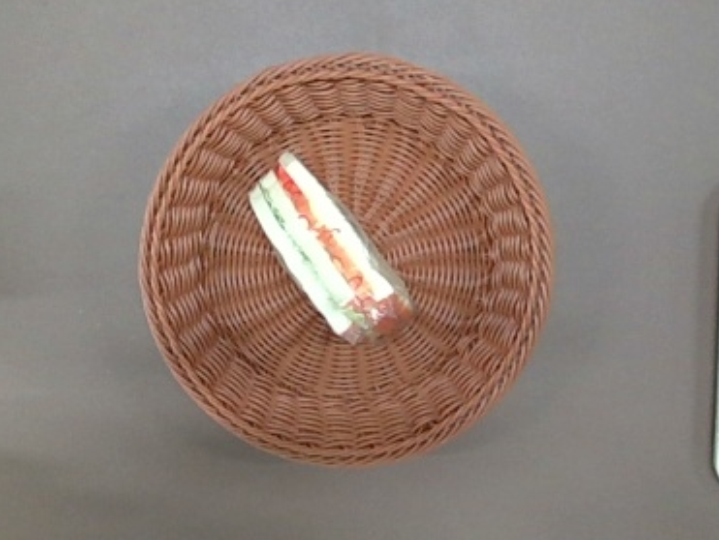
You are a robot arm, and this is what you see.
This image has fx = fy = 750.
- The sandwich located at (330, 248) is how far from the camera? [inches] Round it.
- about 19 inches
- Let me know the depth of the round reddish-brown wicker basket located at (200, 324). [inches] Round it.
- about 22 inches
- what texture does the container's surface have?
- woven, wicker-style
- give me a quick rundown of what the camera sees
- A round reddish-brown woven basket sits on a plain grey surface with a wrapped sandwich inside it. The sandwich lies at an angle, showing white bread with red and green fillings. Part of a dark-edged object just shows at the right edge of the frame.
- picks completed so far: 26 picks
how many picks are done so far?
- 26 picks
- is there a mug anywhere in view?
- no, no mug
